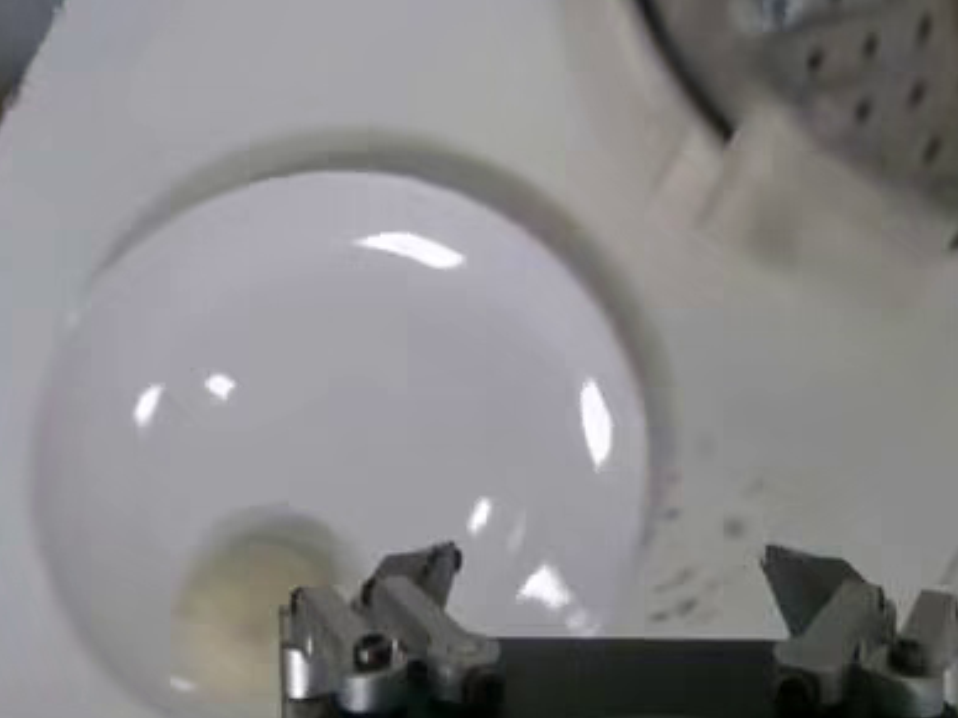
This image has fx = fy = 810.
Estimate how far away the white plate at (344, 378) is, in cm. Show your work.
Real size: about 31.4 cm
Edges: (46, 553), (613, 334)
Size in pixels = sqrt((613 - 46)^2 + (553 - 334)^2) = 608 px
Depth = focal length * real size / size in pixels = 810 * 31.4 / 608 = 41.8 cm
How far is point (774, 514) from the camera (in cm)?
50.1
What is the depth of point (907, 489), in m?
0.517
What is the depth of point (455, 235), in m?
0.418
